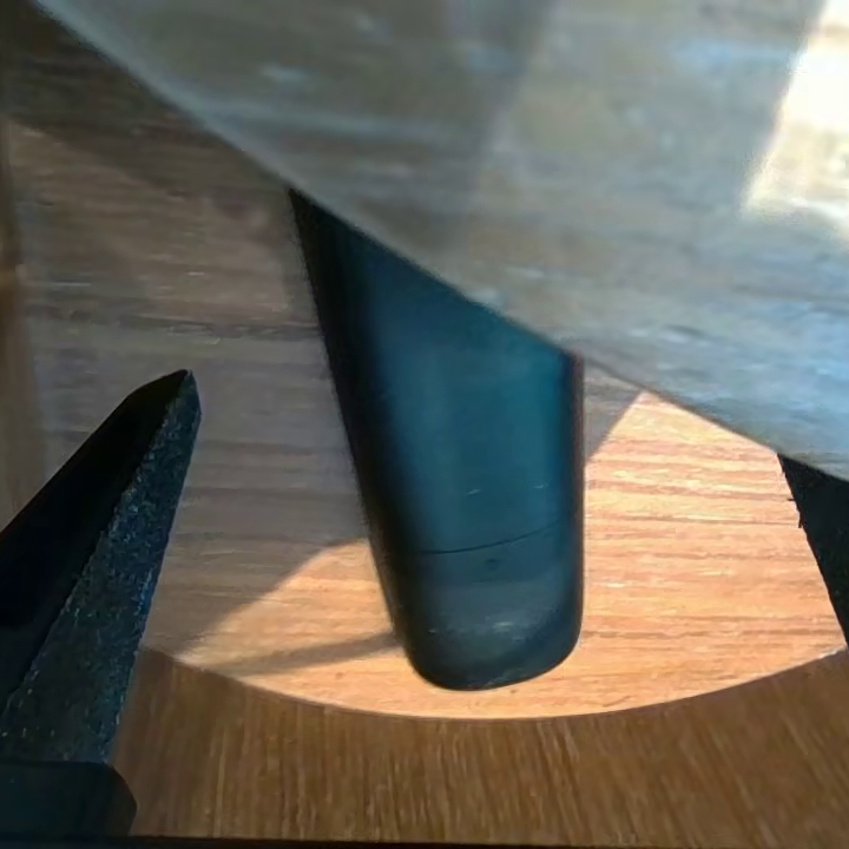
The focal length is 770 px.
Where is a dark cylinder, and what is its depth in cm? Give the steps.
Location: (466, 532)
Edge pixels: (350, 450), (583, 394)
Span in the image = √((583 − 350)² + (450 − 394)²) = 240 px
True span ≈ 4.6 cm
Depth = focal length × true span ÷ span in the image = 770 × 4.6 ÷ 240 = 14.8 cm
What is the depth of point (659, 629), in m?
0.216
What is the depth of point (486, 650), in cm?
17.7
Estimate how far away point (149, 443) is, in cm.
10.7
